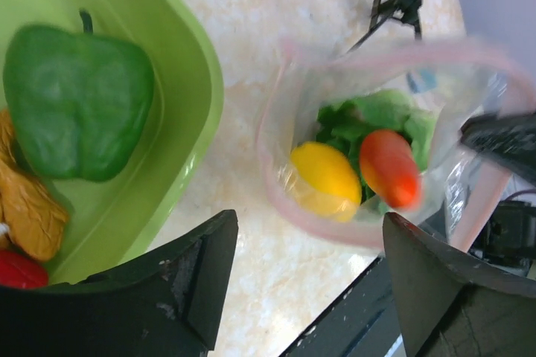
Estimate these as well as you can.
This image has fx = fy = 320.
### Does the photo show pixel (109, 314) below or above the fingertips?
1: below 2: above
1

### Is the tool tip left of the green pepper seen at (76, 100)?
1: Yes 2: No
2

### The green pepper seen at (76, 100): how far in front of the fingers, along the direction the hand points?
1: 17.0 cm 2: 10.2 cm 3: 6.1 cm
3

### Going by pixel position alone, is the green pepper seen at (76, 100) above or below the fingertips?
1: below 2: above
2

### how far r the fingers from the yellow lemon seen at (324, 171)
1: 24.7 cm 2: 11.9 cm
2

